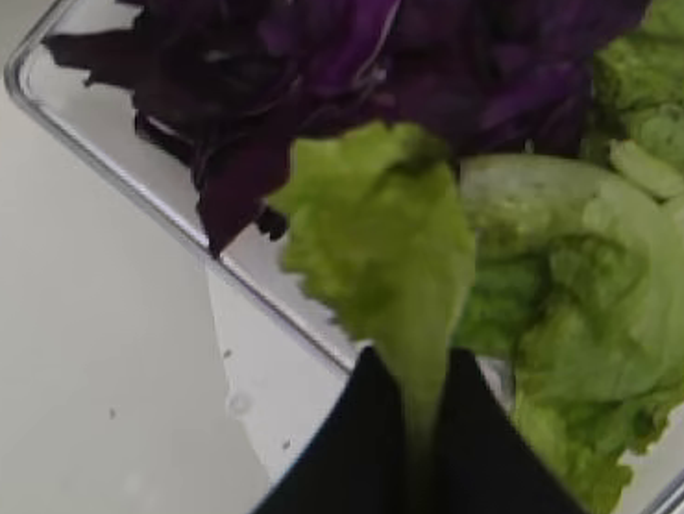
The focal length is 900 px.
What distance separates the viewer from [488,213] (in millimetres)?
239

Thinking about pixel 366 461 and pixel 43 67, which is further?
pixel 43 67

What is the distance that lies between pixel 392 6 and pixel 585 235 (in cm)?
7.8

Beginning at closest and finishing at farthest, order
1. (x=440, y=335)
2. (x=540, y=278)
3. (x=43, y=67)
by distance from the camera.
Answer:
1. (x=440, y=335)
2. (x=540, y=278)
3. (x=43, y=67)

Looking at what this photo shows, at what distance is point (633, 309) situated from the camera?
23.2 cm

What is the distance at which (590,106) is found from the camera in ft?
0.768

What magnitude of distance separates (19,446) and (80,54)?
0.414 feet

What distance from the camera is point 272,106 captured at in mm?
227

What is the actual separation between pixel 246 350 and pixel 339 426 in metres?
0.185

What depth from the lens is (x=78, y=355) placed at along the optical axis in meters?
0.286

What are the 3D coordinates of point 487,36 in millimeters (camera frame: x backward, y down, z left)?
(-224, -56, -37)

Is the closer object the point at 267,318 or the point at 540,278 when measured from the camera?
the point at 540,278

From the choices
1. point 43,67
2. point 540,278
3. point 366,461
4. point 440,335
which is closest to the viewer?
point 366,461

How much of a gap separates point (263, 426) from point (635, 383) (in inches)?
4.41

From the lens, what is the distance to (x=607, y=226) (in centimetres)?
23.0

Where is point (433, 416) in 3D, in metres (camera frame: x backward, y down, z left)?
(-0.101, 0.017, -0.010)

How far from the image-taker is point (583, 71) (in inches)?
8.99

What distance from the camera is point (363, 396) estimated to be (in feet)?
0.338

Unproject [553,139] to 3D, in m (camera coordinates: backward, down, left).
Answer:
(-0.236, -0.031, -0.056)

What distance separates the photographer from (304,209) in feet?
0.388

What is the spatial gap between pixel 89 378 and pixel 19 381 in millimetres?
22

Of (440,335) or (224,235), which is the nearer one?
(440,335)

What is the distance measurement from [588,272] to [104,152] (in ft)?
0.473
